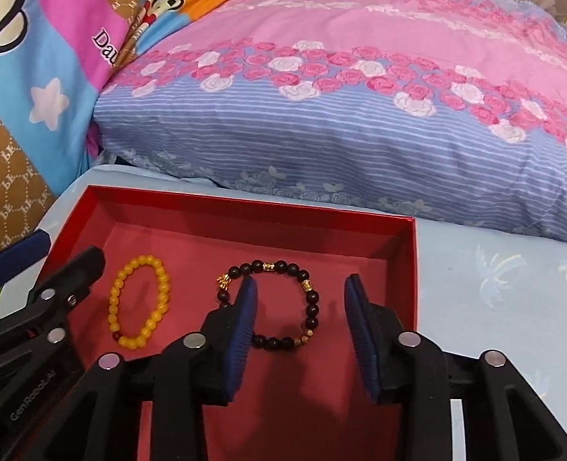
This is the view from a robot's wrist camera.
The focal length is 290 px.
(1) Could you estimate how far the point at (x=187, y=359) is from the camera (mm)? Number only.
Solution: 71
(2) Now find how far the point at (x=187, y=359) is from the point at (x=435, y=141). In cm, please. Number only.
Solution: 21.8
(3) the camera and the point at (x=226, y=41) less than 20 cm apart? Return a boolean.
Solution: false
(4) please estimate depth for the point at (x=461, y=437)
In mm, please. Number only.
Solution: 113
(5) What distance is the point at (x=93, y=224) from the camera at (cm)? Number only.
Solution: 20.4
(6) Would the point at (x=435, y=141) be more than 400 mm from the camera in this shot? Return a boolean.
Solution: false
